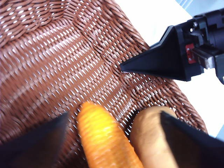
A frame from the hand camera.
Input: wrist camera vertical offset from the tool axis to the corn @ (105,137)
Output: down by 4.4cm
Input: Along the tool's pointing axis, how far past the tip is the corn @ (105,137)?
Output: 2.8cm
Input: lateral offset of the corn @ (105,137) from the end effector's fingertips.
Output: left by 1.0cm
